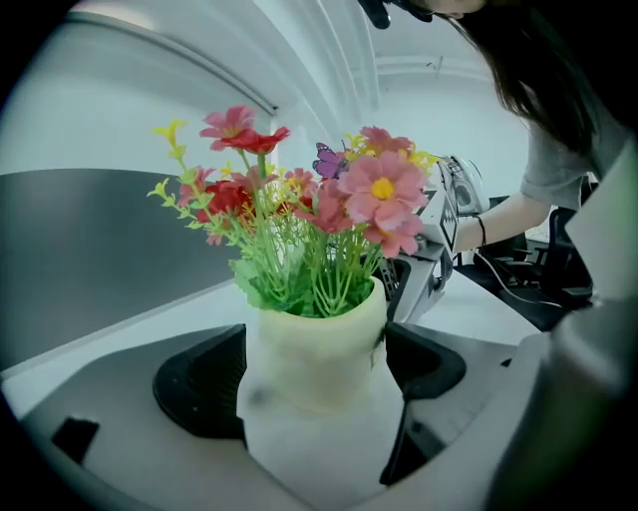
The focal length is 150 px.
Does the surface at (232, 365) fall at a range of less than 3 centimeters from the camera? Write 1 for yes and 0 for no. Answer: 0
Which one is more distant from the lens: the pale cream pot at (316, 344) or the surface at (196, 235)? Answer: surface at (196, 235)
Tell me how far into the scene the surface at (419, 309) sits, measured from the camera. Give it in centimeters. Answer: 11.6
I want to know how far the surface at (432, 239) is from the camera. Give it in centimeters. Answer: 14.6
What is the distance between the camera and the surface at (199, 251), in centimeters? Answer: 26.9
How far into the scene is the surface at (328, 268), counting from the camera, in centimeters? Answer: 9.9
